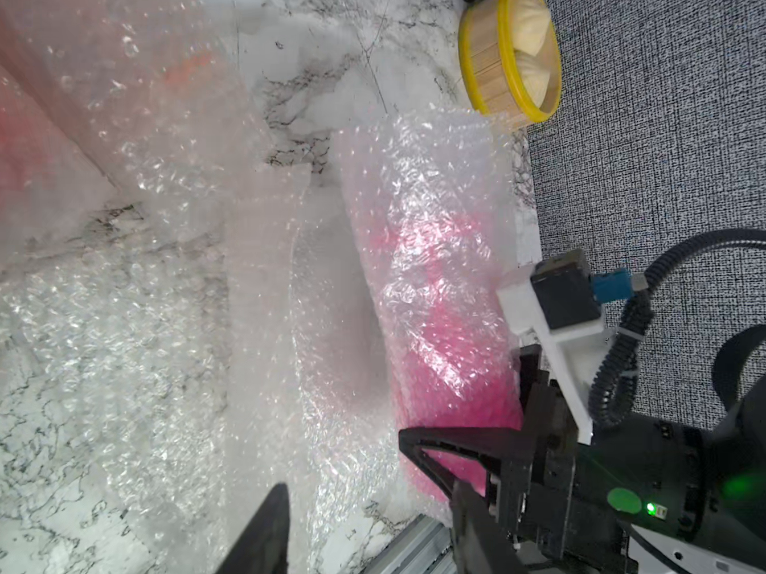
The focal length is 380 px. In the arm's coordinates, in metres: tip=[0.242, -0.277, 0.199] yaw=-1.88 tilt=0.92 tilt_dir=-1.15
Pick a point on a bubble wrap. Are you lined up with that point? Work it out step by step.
Bubble wrap: at (136, 349)
Where the gripper would land, going straight down: (364, 499)
Gap right in the picture ≈ -0.006 m
Gap up in the picture ≈ 0.026 m
Picture right, in the arm's axes = (cos(yaw), sin(yaw)) = (cos(-1.88), sin(-1.88)) = (-0.304, -0.953)
Picture up, in the arm's axes = (-sin(yaw), cos(yaw)) = (0.953, -0.304)
Move = gap right × picture right + gap up × picture up = -0.006 × (-0.304, -0.953) + 0.026 × (0.953, -0.304) = (0.027, -0.002) m
Target = tip + move = (0.242, -0.277) + (0.027, -0.002) = (0.269, -0.279) m
Length of the move = √(0.027² + (-0.002)²) = 0.027 m
Lined up (within 0.02 m)? 0.027 ≥ 0.02, so no
